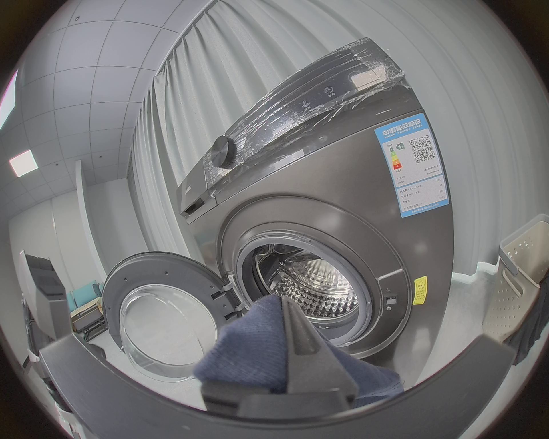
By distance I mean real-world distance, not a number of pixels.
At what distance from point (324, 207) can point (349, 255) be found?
0.280 feet

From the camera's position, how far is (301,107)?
164 millimetres

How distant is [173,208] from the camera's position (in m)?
1.207

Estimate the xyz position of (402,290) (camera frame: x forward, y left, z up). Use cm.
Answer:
(17.0, -19.5, -10.9)

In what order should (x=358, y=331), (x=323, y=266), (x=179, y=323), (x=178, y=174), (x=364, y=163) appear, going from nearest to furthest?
(x=364, y=163), (x=358, y=331), (x=179, y=323), (x=323, y=266), (x=178, y=174)

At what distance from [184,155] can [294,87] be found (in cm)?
133.5

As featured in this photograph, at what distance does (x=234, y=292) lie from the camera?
0.416 m

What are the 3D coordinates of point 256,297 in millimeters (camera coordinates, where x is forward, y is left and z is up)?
(407, 55, -232)

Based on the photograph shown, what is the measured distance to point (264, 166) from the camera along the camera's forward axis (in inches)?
8.89

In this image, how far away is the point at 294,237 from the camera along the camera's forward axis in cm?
24.7

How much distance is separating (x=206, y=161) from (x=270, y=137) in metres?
0.183

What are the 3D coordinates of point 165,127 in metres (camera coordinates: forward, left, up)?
(1.111, 1.080, 0.907)

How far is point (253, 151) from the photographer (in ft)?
0.720

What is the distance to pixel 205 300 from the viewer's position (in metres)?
0.357

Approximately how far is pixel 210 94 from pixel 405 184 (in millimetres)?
1303

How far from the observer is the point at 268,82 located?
2.225 feet

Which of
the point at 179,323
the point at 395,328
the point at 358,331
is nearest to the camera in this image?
the point at 395,328

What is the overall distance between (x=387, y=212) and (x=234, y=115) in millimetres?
1012

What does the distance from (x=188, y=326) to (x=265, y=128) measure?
0.510 metres

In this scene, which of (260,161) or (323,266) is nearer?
(260,161)

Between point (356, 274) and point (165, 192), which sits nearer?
point (356, 274)

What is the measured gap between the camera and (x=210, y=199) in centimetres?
32.5
